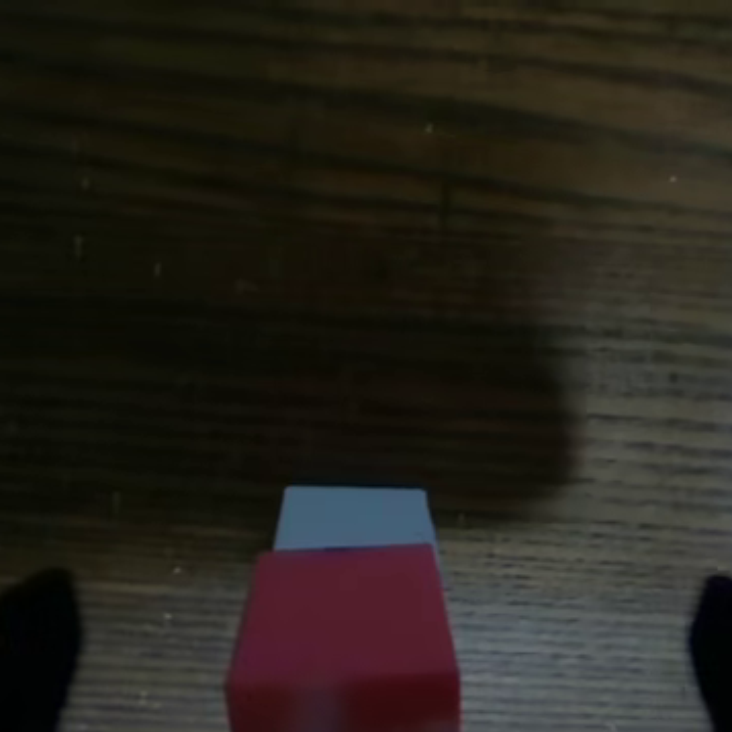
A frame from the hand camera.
**Question:** How do I reposition the tool tip sideways and up or down so it's aimed at the grey cube at x=354, y=518?
**Answer:** Left by 0.5 centimeters, up by 0.3 centimeters

**Question:** Could you work out how far sideways the hand must move to line up with the red cube at x=342, y=651?
**Answer:** Left by 0.3 centimeters

**Question:** How much reach is still needed along the approach axis to get level with the grey cube at x=354, y=518?
**Answer:** Around 1.8 centimeters

